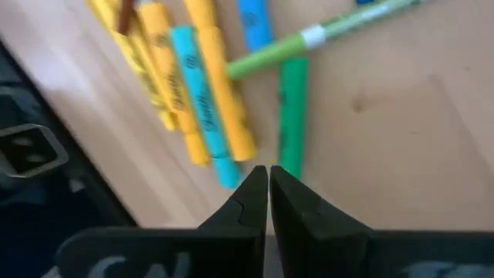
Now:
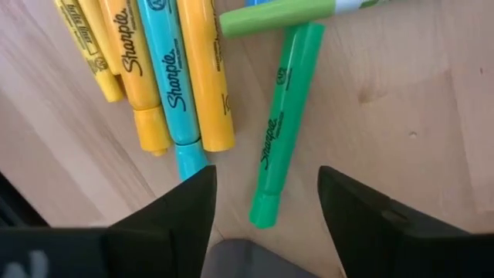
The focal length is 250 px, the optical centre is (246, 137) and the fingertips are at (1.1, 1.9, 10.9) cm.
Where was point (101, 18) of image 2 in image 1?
[160, 78]
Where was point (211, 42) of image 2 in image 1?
[228, 83]
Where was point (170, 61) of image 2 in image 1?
[203, 99]
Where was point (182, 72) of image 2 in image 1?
[212, 106]
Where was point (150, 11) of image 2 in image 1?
[187, 70]
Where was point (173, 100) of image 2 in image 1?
[207, 125]
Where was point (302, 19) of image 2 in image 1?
[283, 58]
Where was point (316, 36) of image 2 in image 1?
[300, 67]
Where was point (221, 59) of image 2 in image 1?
[237, 93]
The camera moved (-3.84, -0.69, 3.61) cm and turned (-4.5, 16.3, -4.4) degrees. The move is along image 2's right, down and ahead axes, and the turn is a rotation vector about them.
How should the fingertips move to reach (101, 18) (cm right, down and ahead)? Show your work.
Match in image 1: (160, 78)
Lens distortion: small, but the shift is too small to rely on once the turn is undone
Estimated depth: about 12.5 cm
Right of the camera = (x - centre x) * depth / focal length = (101 - 246) * 12.5 / 250 = -7.2 cm
Down from the camera = (y - centre y) * depth / focal length = (18 - 137) * 12.5 / 250 = -6.0 cm
From the fingertips = (right, down, depth) - fingertips = (-7.2, -6.0, 12.5) - (1.1, 1.9, 10.9) = (-8.3, -7.9, 1.6) cm
Is that point where the fingertips would close? no
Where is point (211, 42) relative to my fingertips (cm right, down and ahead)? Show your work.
Match in image 1: (228, 83)
Lens distortion: small
Without the rotation = (228, 83) rotated by (4.5, -16.3, 4.4) degrees = (157, 54)
Shift in x = 157 - 211 = -54 px
Pixels from centre = 157 - 246 = -89 px
Depth = (focal length * move right - pixels from centre * move ahead) / shift = (250 * (-3.84) - (-89) * 3.61) / (-54) = (-960 - (-321.29)) / (-54) = -638.71 / (-54) = 11.8 cm
Right of the camera = (x - centre x) * depth / focal length = (211 - 246) * 11.8 / 250 = -1.7 cm
Down from the camera = (y - centre y) * depth / focal length = (42 - 137) * 11.8 / 250 = -4.5 cm
From the fingertips = (right, down, depth) - fingertips = (-1.7, -4.5, 11.8) - (1.1, 1.9, 10.9) = (-2.8, -6.4, 0.9) cm
Is that point where the fingertips would close? no
